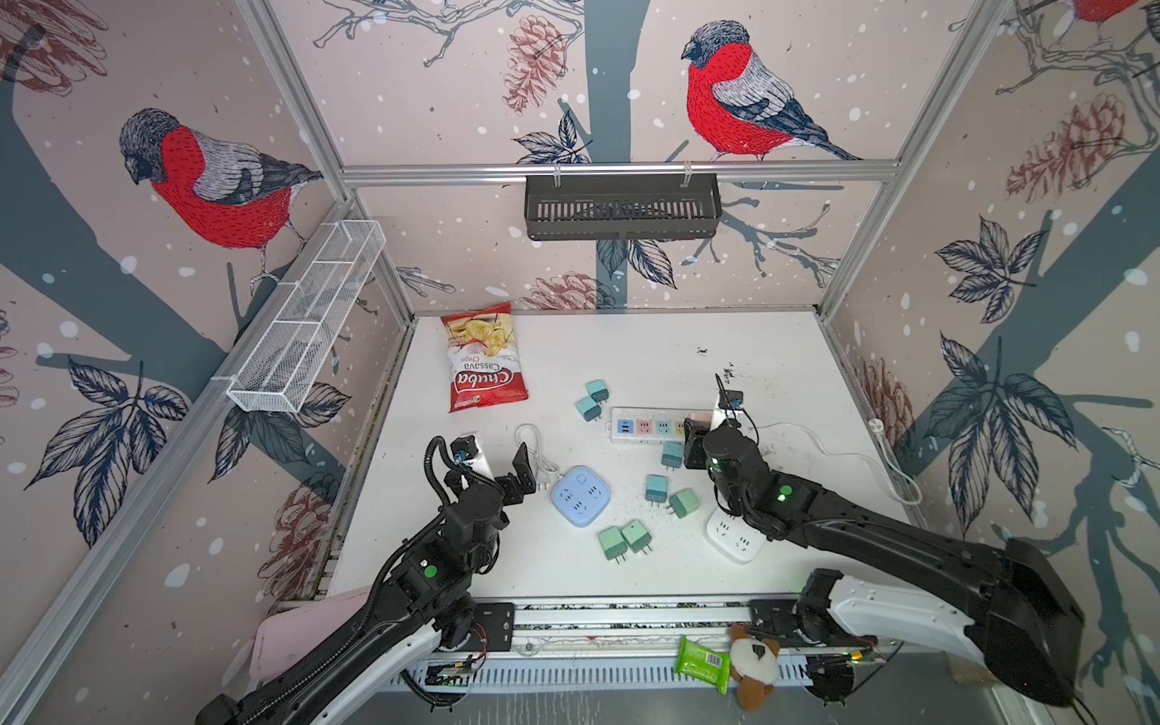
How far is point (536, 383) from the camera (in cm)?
107.2
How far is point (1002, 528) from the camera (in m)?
0.722
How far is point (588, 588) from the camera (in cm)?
79.6
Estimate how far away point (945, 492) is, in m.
0.844
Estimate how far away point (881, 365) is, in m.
1.020
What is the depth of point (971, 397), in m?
0.764
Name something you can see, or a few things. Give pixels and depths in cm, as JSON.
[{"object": "white strip power cable", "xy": [758, 389], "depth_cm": 106.8}, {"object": "green plug adapter", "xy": [638, 539], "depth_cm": 82.0}, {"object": "red white cassava chips bag", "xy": [485, 369], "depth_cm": 106.1}, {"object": "green plug adapter", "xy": [611, 539], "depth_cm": 83.5}]
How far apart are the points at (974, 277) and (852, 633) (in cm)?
60.9
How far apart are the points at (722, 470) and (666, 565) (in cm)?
31.4
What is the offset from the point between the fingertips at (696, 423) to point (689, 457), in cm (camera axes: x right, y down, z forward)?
-3.5, 3.9, -9.7
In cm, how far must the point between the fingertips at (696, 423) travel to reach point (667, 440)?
14.6
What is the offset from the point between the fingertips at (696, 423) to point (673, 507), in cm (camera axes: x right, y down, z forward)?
-3.3, 17.6, 5.3
